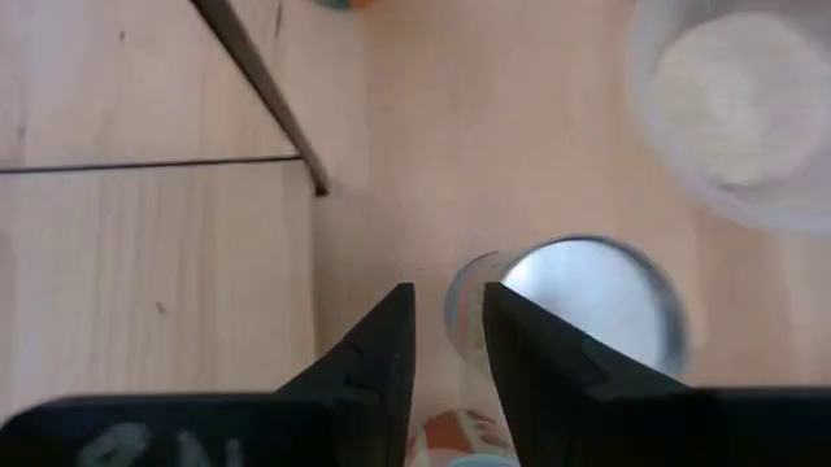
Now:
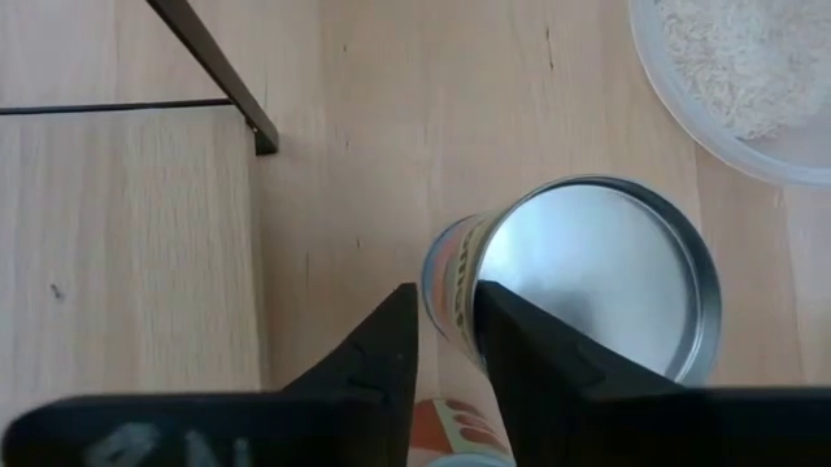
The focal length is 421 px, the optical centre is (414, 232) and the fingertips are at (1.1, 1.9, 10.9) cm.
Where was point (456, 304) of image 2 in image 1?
[477, 328]
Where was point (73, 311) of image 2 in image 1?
[173, 323]
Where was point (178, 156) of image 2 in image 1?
[257, 201]
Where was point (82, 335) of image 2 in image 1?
[179, 342]
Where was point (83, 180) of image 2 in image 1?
[183, 220]
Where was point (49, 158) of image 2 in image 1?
[159, 203]
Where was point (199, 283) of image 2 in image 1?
[270, 301]
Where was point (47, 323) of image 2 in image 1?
[154, 332]
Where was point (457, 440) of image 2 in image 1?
[478, 443]
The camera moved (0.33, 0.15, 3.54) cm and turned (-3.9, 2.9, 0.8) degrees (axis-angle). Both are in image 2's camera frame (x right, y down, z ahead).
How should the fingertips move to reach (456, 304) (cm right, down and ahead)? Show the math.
Match in image 1: (477, 328)
Lens distortion: small
With the camera's turn undone = (477, 328) rotated by (3.9, -2.9, -0.8) degrees = (456, 297)
Shift in y = 297 − 304 = -7 px, too small to triangulate
Estimated depth ≈ 11.5 cm
Right of the camera = (x − centre x) × depth / focal length = (456 − 414) × 11.5 / 421 = 1.1 cm
Down from the camera = (y − centre y) × depth / focal length = (304 − 232) × 11.5 / 421 = 2.0 cm
From the fingertips = (right, down, depth) − fingertips = (1.1, 2.0, 11.5) − (1.1, 1.9, 10.9) = (0.0, 0.1, 0.6) cm
Would the fingertips close on that exact spot? maybe
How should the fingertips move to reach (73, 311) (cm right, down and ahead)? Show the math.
Match in image 1: (173, 323)
Lens distortion: small
With the camera's turn undone = (173, 323) rotated by (3.9, -2.9, -0.8) degrees = (148, 299)
Shift in x = 148 − 73 = 75 px
Pixels from centre = 148 − 414 = -266 px
Depth = (focal length × move right − pixels from centre × move ahead) / shift = (421 × 0.33 − (-266) × 3.54) / 75 = (138.93 − (-941.64)) / 75 = 1080.57 / 75 = 14.4 cm
Right of the camera ≈ -11.8 cm
Down from the camera ≈ 2.8 cm
From the fingertips = (right, down, depth) − fingertips = (-11.8, 2.8, 14.4) − (1.1, 1.9, 10.9) = (-12.9, 0.9, 3.5) cm
Would the fingertips close on that exact spot? no
